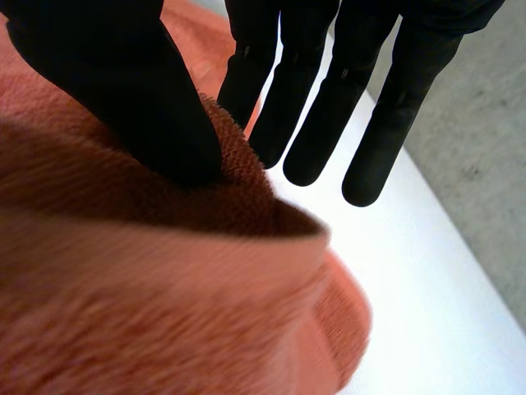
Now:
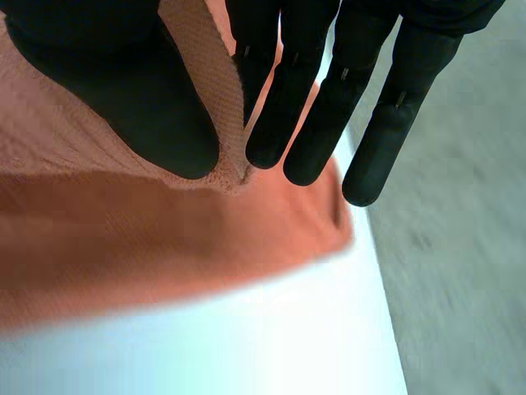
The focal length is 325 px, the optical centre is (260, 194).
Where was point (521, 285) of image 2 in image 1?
out of view
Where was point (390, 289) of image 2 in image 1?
[444, 206]
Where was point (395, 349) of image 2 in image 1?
[467, 250]
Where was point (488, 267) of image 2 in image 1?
[518, 158]
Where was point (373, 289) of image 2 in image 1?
[432, 210]
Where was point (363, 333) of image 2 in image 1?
[440, 245]
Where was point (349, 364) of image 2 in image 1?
[440, 269]
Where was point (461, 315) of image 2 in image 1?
[510, 203]
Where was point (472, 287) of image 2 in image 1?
[510, 179]
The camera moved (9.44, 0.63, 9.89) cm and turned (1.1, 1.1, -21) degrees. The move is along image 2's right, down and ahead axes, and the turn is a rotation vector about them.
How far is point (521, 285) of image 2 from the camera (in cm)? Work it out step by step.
In image 1: out of view, so can't triangulate
Depth ≈ 39.8 cm
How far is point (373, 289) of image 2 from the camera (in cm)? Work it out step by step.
In image 1: (432, 210)
Lens distortion: small
Without the rotation = (432, 210) rotated by (-1.1, -1.1, 21) degrees = (407, 275)
Shift in x = 407 - 373 = 34 px
Pixels from centre = 407 - 260 = 147 px
Depth = (focal length * move right - pixels from centre * move ahead) / shift = (325 * 9.44 - 147 * 9.89) / 34 = (3068 - 1453.83) / 34 = 1614.17 / 34 = 47.5 cm
